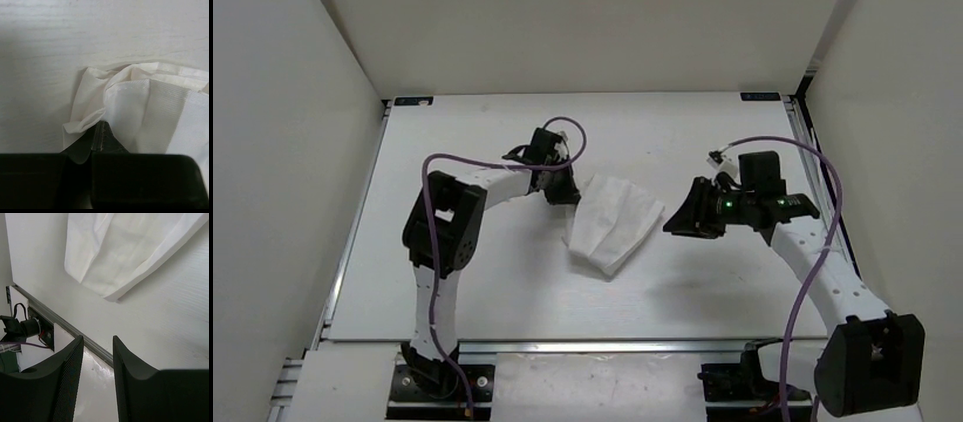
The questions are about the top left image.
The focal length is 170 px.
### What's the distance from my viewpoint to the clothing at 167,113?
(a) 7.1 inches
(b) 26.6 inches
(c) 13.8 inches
a

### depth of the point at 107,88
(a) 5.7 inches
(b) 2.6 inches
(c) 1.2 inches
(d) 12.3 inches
a

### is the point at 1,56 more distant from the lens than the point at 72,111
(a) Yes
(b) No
b

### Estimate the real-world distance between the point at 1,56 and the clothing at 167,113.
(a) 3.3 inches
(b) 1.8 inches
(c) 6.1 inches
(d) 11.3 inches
c

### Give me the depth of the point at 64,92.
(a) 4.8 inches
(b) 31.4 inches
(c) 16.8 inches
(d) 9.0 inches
a

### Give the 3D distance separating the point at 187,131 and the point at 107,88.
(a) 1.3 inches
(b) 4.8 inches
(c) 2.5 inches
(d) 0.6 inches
b

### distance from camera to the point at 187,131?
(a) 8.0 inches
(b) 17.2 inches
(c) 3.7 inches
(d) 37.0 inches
a

